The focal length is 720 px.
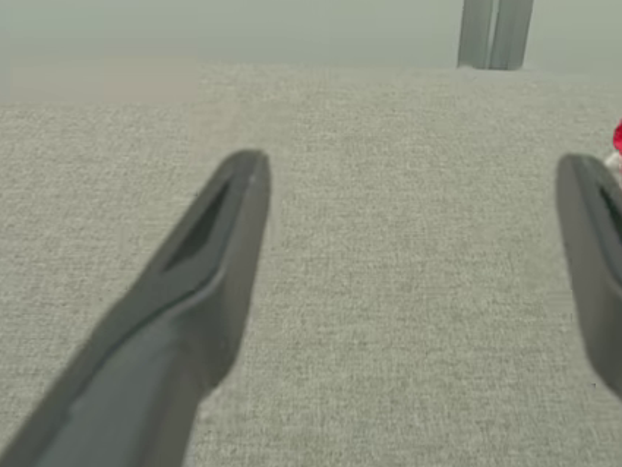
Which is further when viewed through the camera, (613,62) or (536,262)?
(613,62)

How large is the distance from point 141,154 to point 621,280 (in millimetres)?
324

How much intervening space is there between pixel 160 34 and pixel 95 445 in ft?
2.564

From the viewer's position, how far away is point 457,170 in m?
0.361

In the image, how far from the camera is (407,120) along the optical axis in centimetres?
40.6

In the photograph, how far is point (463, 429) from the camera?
245 mm

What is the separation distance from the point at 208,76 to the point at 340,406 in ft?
0.903

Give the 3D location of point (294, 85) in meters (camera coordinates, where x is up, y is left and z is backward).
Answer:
(0.095, 0.010, -0.449)

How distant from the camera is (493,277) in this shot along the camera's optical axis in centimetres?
29.8

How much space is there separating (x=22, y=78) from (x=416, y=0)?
44.1 centimetres

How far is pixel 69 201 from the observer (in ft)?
1.146

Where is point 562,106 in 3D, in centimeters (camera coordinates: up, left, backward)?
(7.9, -15.7, -42.4)

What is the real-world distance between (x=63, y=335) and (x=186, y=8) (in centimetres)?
57.0

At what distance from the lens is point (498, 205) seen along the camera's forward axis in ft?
1.100

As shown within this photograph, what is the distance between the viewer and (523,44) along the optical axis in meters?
0.772

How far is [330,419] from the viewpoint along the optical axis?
250mm

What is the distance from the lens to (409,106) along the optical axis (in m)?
0.423

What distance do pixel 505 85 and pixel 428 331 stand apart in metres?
0.234

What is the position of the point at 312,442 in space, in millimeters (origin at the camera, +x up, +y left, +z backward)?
(-67, -1, -244)
